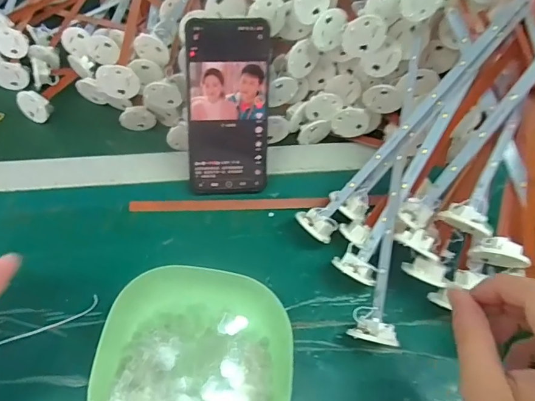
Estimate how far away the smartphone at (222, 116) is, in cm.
40.4
